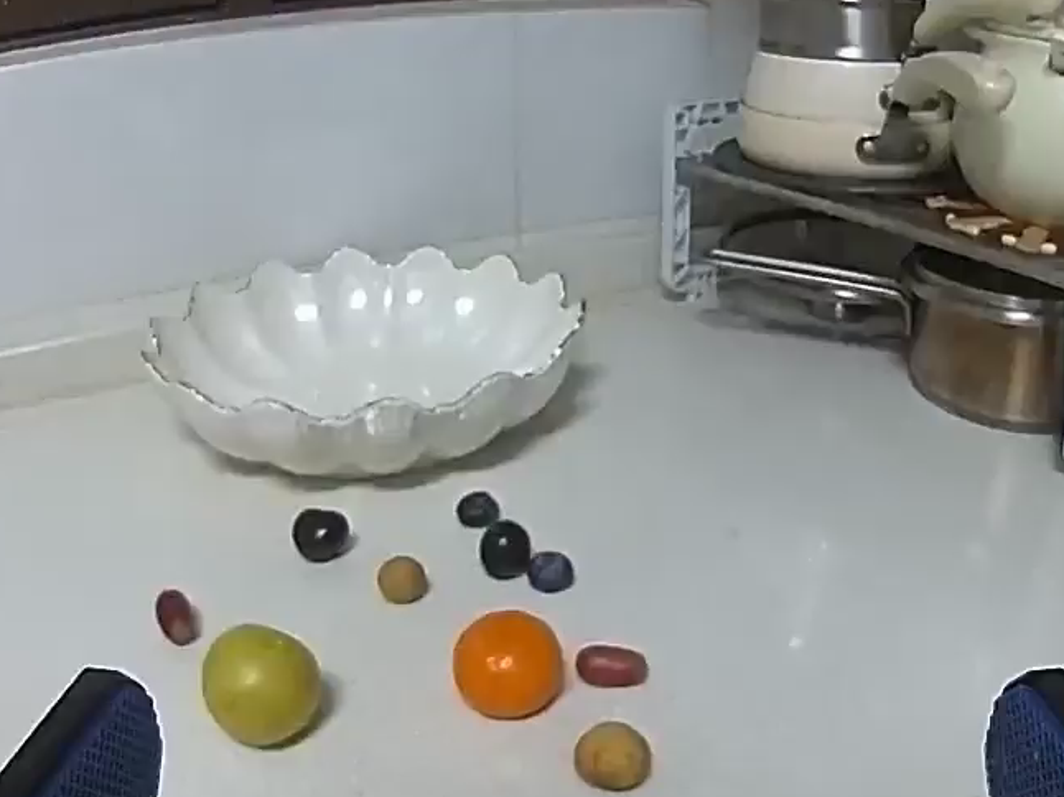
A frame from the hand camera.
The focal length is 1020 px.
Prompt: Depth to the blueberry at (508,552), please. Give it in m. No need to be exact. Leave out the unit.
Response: 0.49

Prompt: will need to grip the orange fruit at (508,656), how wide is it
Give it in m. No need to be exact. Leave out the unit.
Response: 0.04

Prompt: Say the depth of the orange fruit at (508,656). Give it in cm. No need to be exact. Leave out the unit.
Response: 39

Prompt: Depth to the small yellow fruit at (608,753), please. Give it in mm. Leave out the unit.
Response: 359

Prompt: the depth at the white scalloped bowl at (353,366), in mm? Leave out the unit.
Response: 723

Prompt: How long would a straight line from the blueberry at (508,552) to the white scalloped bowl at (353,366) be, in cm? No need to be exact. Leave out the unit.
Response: 28

